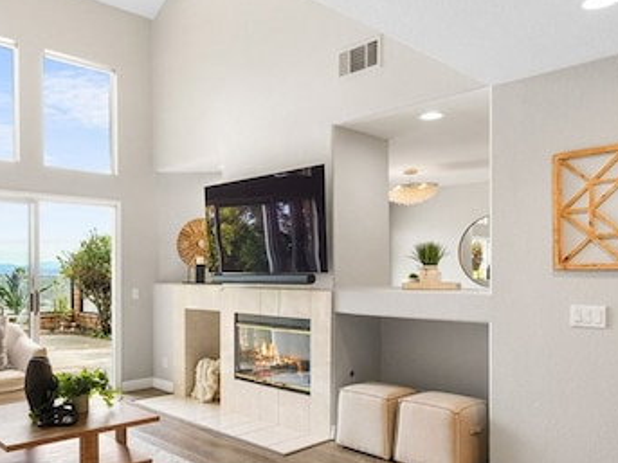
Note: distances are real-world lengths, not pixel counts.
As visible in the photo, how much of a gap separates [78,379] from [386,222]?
295 cm

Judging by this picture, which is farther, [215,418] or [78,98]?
[78,98]

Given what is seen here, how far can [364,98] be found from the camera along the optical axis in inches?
172

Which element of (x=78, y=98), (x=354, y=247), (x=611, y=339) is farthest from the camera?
(x=78, y=98)

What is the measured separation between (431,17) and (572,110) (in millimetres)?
1181

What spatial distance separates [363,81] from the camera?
4.38 meters

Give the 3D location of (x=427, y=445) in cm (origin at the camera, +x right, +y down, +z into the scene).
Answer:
(75, 140, 365)

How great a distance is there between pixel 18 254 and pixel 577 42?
482 cm

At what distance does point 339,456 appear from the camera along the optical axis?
3.93 meters

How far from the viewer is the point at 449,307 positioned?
12.5ft

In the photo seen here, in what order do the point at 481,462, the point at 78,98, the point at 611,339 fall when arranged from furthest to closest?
1. the point at 78,98
2. the point at 481,462
3. the point at 611,339

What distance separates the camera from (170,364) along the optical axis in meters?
5.93

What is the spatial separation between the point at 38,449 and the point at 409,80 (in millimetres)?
3657

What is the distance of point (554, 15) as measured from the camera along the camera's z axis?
8.89ft

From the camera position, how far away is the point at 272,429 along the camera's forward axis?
14.9 ft

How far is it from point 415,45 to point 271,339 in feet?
9.23

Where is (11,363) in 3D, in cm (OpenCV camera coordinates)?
(-252, 111, 429)

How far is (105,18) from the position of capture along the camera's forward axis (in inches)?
238

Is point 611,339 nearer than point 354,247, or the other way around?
point 611,339

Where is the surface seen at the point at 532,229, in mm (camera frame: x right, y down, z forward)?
(1272, 4, 3464)

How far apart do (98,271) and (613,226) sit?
4.82 m

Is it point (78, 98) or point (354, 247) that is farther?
point (78, 98)

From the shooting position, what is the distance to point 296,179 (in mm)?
4530
